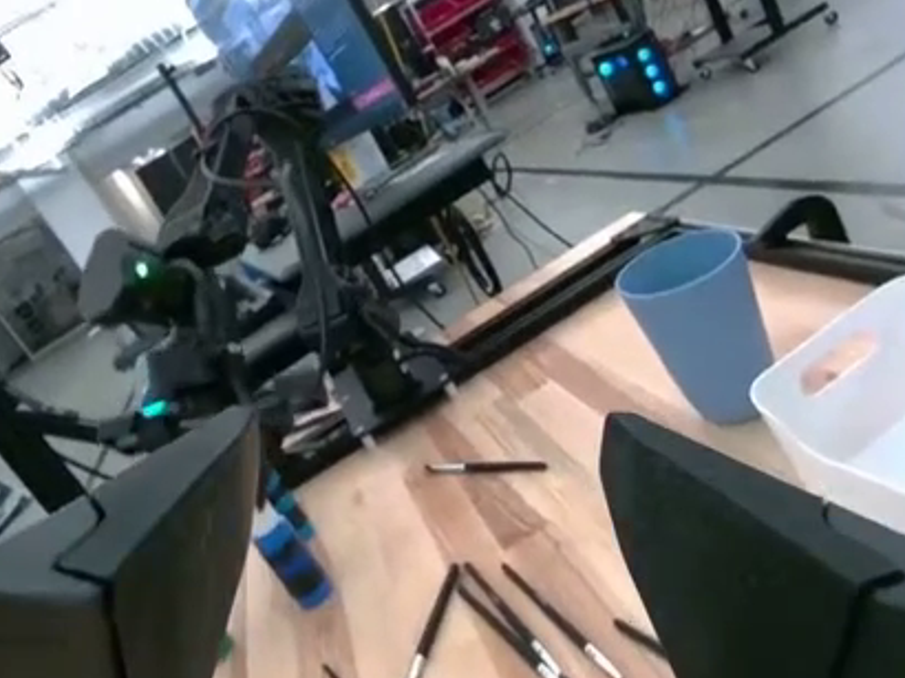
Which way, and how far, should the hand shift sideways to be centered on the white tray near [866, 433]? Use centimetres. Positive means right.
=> 29.1
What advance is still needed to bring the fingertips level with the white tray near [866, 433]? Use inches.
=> 11.1
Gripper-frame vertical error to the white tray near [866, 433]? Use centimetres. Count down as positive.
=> 16.0
